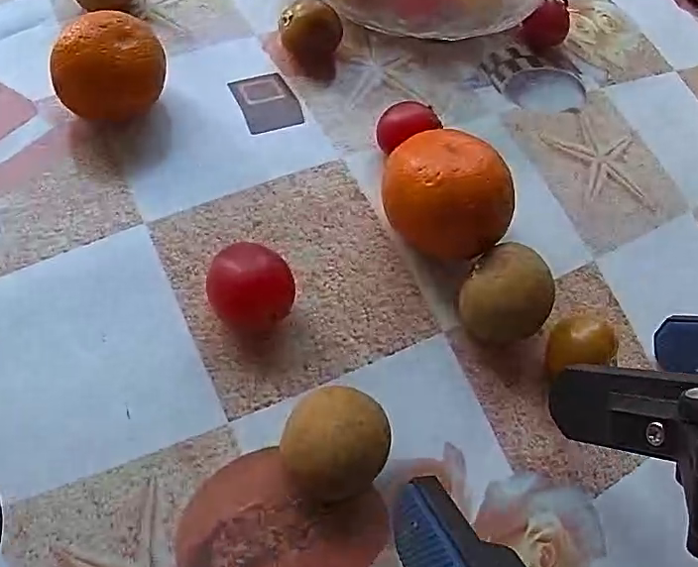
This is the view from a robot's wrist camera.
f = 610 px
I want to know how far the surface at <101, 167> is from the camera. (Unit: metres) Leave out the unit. 0.175
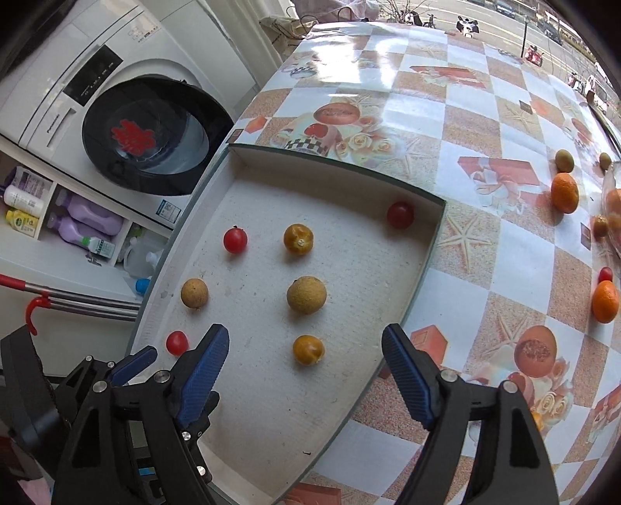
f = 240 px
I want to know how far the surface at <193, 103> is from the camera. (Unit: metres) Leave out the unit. 0.389
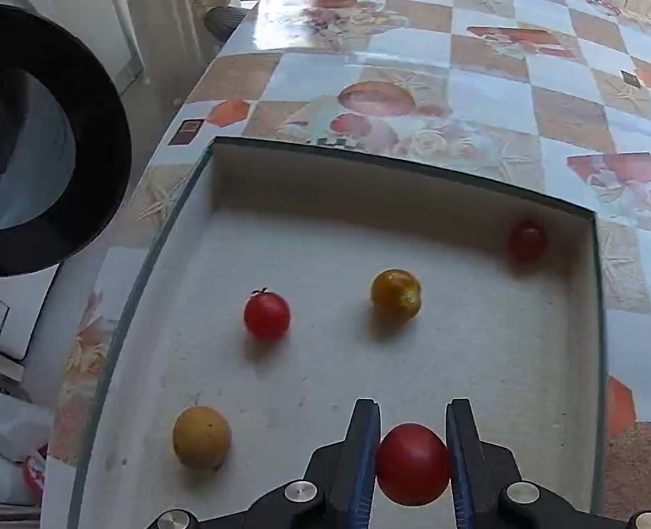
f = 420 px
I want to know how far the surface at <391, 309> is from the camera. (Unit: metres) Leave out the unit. 0.181
